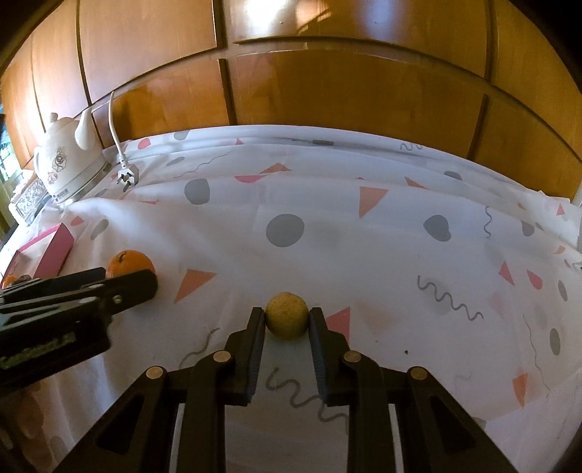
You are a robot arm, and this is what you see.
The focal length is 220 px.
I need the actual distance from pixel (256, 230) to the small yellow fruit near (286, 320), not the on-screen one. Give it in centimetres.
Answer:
It comes to 9 centimetres.
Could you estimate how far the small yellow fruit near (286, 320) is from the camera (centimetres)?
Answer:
Roughly 11 centimetres from the viewpoint.
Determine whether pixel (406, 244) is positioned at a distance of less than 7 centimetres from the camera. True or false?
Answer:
False
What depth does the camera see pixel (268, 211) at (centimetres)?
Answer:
19 centimetres.
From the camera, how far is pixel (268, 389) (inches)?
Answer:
4 inches, roughly.
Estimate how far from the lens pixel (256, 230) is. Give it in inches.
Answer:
It's 7 inches away.
